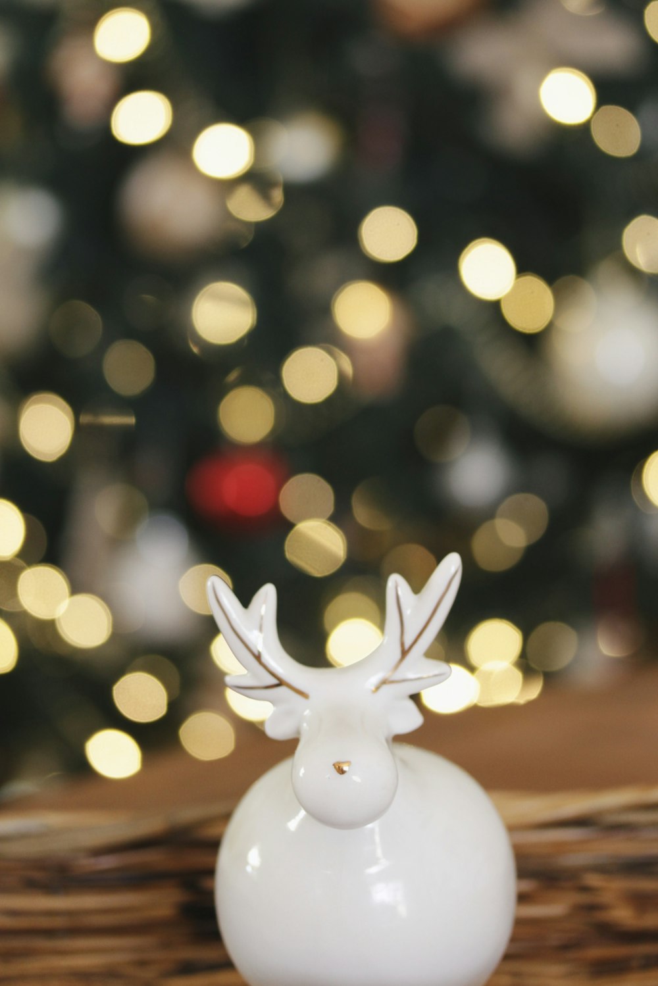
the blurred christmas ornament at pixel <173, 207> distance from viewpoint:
37 inches.
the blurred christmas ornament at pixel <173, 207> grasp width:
3 inches.
